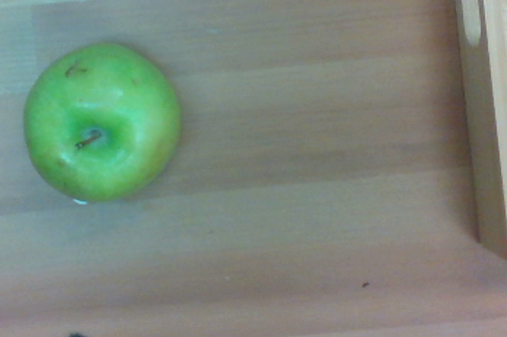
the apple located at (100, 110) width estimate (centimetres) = 6.7
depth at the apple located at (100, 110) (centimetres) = 36.0
